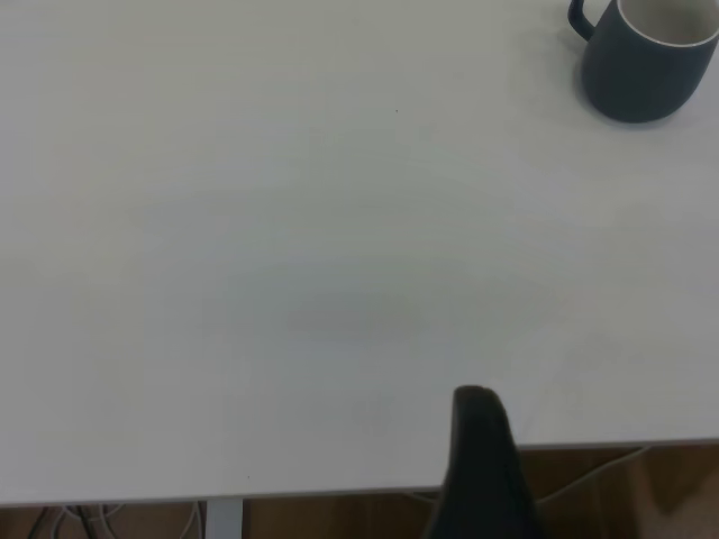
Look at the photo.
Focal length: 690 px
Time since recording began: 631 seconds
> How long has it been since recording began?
It has been 631 seconds since recording began.
> Camera-wise, the spot at pixel x=597, y=502 or the grey cup @ x=646, y=57, which is closer?
The grey cup @ x=646, y=57
> Tell me if the spot at pixel x=230, y=57 is beyond 30 cm from the camera.
Yes
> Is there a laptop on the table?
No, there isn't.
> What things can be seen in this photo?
A dark mug, a white table, cables, a wooden floor and a dark gripper finger.
> Calculate the distance from the grey cup @ x=646, y=57 to the spot at pixel x=381, y=51.
21.8 cm
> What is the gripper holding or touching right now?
The gripper doesn't appear to be holding anything.
